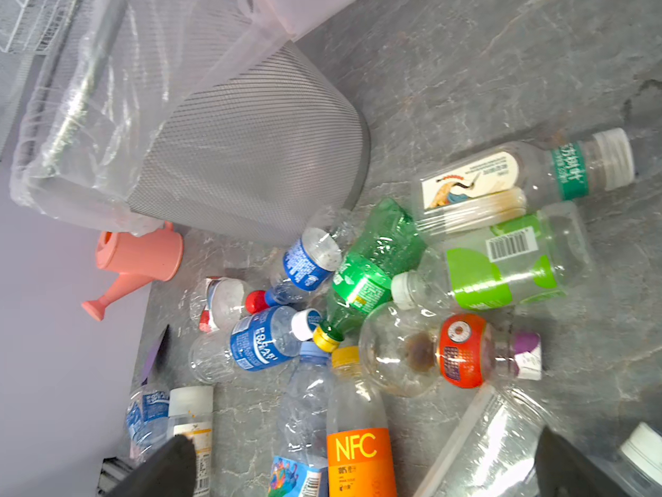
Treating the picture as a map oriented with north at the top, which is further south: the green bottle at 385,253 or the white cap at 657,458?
the white cap
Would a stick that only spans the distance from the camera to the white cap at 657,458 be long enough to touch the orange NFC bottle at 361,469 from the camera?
no
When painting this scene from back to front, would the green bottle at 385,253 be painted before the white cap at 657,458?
yes
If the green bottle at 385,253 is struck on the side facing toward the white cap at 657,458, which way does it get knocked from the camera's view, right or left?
left
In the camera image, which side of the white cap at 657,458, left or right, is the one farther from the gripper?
right
